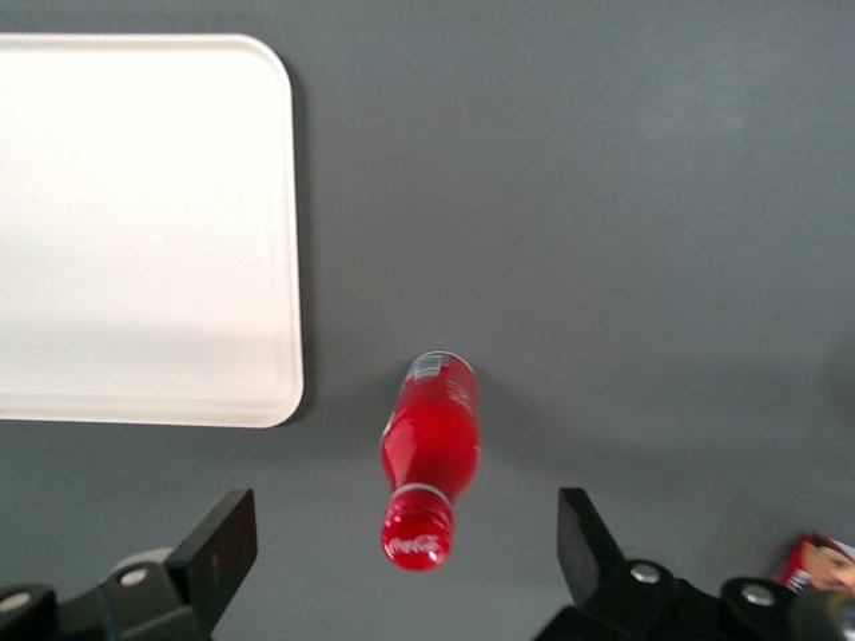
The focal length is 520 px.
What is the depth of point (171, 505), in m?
0.406
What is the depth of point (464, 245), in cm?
35.7
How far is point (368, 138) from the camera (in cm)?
34.4
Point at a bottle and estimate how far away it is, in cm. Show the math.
Location: (429, 444)
Opposite edges: (382, 461), (477, 461)
Size in pixels = 477 - 382 = 95 px
Actual size: about 4.7 cm
Depth = focal length * actual size / size in pixels = 520 * 4.7 / 95 = 25.7 cm
